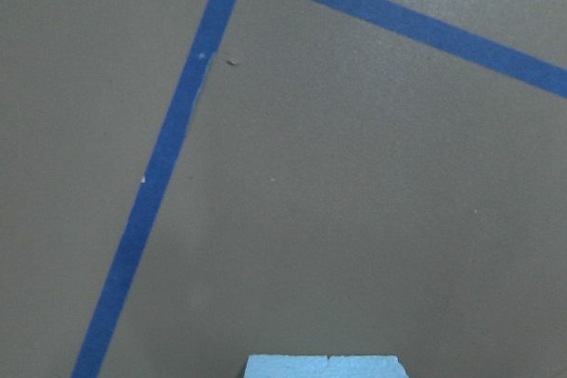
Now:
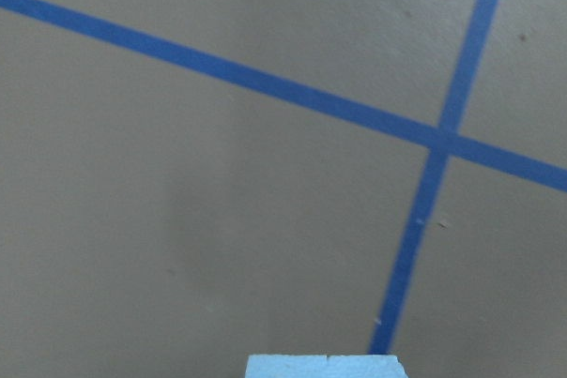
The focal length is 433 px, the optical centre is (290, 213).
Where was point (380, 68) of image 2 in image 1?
out of view
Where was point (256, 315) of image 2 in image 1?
[53, 210]
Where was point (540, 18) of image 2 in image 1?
out of view
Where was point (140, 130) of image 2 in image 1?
out of view
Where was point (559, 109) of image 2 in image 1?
out of view
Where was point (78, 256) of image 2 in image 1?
out of view
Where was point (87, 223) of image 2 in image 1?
out of view
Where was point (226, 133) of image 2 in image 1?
out of view
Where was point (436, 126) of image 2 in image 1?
out of view
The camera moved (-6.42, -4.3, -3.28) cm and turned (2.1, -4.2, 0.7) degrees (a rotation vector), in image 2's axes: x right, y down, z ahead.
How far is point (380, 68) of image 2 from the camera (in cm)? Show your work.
In image 1: out of view, so can't triangulate
Depth ≈ 20.3 cm
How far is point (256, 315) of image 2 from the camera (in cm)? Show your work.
In image 1: (53, 210)
Lens distortion: small
With the camera's turn undone = (53, 210) rotated by (-2.1, 4.2, -0.7) degrees = (93, 228)
Disparity in x = 93 − 256 = -163 px
Pixels from centre = 93 − 290 = -197 px
Depth = (focal length × move right − pixels from centre × move ahead) / disparity = (433 × (-6.42) − (-197) × (-3.28)) / (-163) = (-2779.86 − 646.16) / (-163) = -3426.02 / (-163) = 21.0 cm
